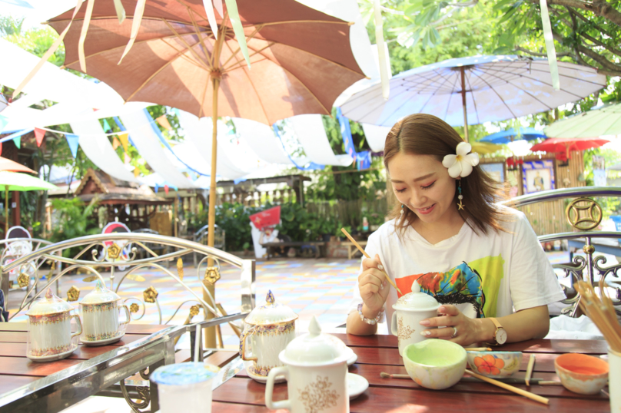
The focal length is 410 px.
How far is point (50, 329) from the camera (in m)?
1.34
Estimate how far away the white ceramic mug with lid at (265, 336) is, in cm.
99.4
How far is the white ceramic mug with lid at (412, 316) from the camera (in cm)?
102.9
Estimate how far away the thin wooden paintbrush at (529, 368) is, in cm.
94.1
